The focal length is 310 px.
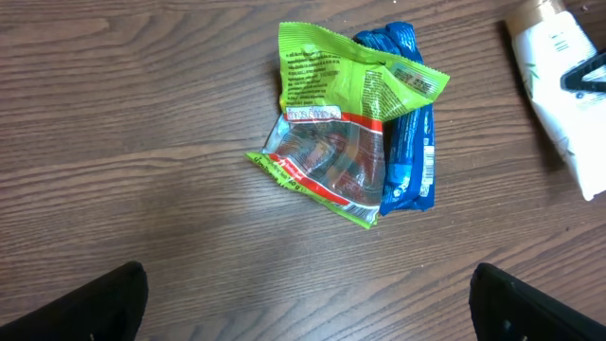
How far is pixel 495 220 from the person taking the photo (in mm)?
333

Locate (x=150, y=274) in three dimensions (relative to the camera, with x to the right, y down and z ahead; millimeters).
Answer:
(-137, 90, 270)

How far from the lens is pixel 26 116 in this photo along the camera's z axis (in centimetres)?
25.6

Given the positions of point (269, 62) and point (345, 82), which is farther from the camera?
point (269, 62)

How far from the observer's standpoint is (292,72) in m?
0.255

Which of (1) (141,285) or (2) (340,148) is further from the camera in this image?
(2) (340,148)

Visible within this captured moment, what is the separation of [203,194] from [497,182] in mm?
309

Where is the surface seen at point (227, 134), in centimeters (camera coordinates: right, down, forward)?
(-7.1, -3.4, 28.5)

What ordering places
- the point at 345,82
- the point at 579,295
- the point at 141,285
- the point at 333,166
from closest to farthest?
the point at 141,285, the point at 345,82, the point at 333,166, the point at 579,295

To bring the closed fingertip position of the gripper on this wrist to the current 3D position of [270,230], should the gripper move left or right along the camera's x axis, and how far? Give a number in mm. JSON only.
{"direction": "left", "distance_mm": 31}

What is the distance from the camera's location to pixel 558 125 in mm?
324

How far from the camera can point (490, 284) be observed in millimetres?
79

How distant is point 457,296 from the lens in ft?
1.055

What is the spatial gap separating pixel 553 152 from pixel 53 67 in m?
0.514

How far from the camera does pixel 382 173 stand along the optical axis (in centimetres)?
26.5

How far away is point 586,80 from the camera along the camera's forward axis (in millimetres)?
302

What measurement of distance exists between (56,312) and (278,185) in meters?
0.230

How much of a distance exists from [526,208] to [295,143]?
0.273 m

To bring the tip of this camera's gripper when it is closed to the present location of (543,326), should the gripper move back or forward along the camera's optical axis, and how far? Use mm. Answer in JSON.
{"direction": "back", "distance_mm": 33}

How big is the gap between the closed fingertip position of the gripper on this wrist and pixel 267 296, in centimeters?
21.2

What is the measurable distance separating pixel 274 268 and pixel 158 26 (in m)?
0.246

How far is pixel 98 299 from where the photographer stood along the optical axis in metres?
0.073

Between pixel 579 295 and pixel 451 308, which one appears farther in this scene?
pixel 579 295

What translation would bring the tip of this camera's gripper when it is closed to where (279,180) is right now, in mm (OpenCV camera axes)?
(-20, -26, 166)

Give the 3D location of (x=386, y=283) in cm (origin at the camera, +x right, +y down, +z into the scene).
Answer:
(8.3, 11.3, 30.9)

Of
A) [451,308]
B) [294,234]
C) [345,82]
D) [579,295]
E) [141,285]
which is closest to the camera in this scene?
[141,285]

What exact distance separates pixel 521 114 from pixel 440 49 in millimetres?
119
